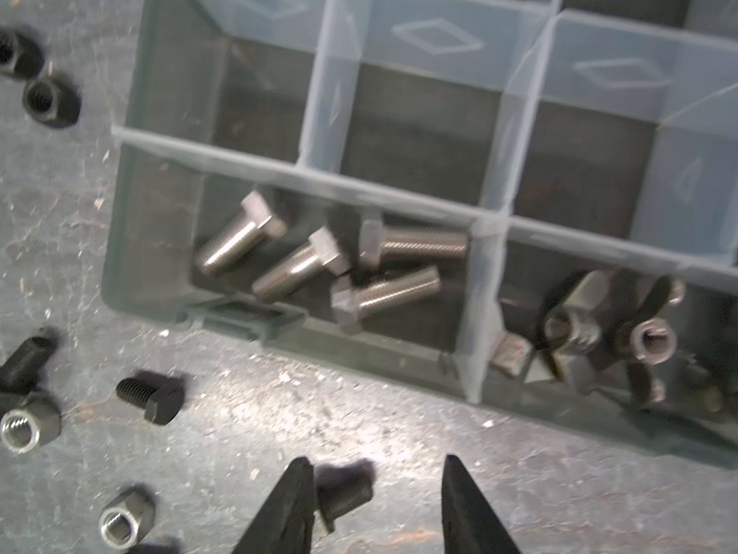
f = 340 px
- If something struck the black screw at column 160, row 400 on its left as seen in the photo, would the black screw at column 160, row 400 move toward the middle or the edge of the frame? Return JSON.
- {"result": "the middle"}
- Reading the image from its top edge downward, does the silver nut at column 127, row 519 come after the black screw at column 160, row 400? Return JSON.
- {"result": "yes"}
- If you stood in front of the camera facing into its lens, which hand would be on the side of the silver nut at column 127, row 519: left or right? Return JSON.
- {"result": "right"}
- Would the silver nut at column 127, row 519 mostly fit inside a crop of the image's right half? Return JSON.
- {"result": "no"}
